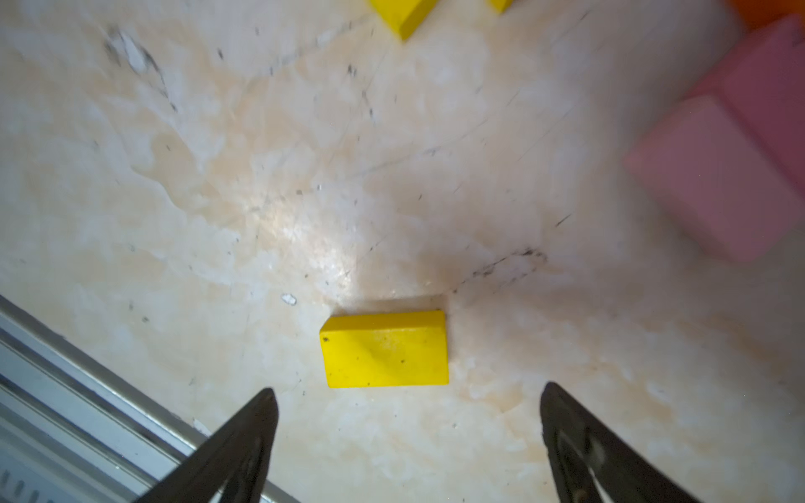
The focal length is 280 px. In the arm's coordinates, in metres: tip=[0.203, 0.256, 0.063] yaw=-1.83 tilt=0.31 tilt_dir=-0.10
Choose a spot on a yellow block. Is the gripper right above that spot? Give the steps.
Yellow block: pixel (378, 350)
Going straight down, the gripper lands at: (410, 349)
Error right in the picture ≈ -0.015 m
Error up in the picture ≈ -0.001 m
Picture right, in the arm's axes = (cos(yaw), sin(yaw)) = (cos(-1.83), sin(-1.83)) = (-0.256, -0.967)
Picture up, in the arm's axes = (-sin(yaw), cos(yaw)) = (0.967, -0.256)
Move = error right * picture right + error up * picture up = -0.015 * (-0.256, -0.967) + (-0.001) * (0.967, -0.256) = (0.003, 0.015) m
New position = tip + move = (0.203, 0.256) + (0.003, 0.015) = (0.206, 0.271) m
Distance to move = sqrt(0.003^2 + 0.015^2) = 0.015 m
Lined up (within 0.02 m)? 0.015 < 0.02, so yes
